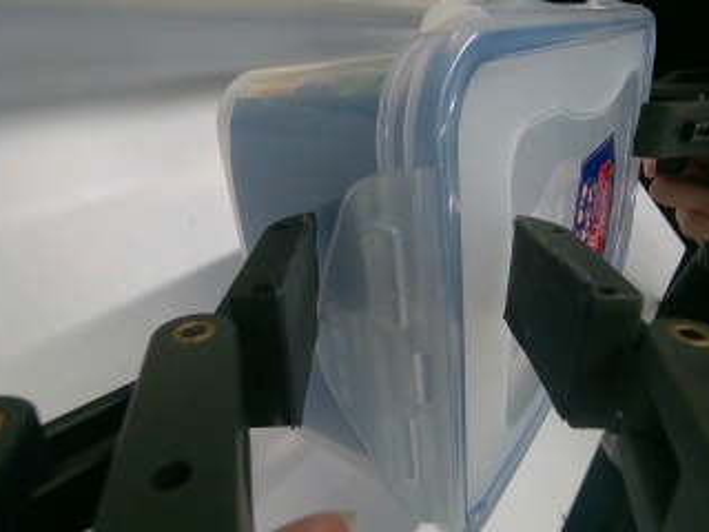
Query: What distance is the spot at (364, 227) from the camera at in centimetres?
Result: 10.2
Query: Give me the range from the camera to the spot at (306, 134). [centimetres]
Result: 10.9
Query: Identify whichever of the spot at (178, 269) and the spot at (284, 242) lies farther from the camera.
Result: spot at (178, 269)
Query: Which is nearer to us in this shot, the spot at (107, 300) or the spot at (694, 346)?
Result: spot at (694, 346)
